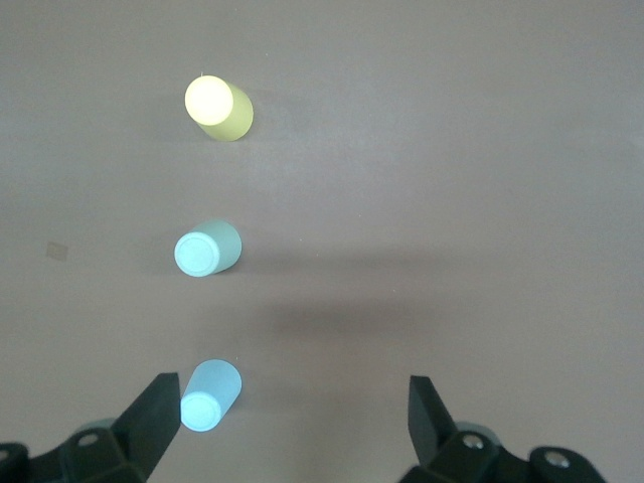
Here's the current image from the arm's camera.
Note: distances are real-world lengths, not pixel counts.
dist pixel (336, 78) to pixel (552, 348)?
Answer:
505 mm.
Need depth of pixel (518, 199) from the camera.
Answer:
549 mm.
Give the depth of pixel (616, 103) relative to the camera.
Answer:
530 mm.
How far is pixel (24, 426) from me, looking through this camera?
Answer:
598 mm.
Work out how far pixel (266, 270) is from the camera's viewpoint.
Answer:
564 mm.
